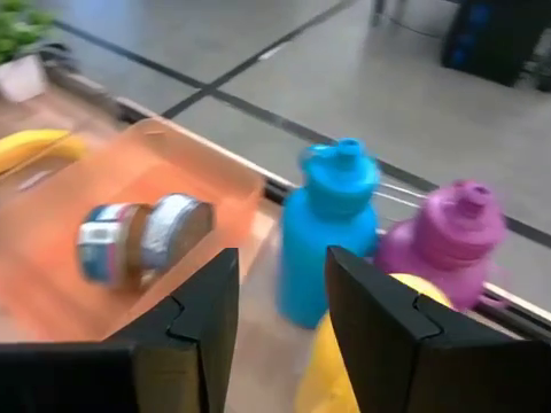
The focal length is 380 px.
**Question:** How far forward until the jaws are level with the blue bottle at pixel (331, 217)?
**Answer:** Still 0.139 m.

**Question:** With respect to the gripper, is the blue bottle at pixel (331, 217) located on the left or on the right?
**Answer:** For the blue bottle at pixel (331, 217), it's right.

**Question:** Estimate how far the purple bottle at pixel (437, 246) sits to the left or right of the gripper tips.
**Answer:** Approximately 0.099 m right.

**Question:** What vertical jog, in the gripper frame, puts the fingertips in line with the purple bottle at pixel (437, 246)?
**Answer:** It's 0.046 m down.

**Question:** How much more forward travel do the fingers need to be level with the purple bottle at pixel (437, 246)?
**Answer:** Approximately 0.103 m.

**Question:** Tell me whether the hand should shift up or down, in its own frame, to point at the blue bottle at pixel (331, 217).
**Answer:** It's down in the gripper's frame.

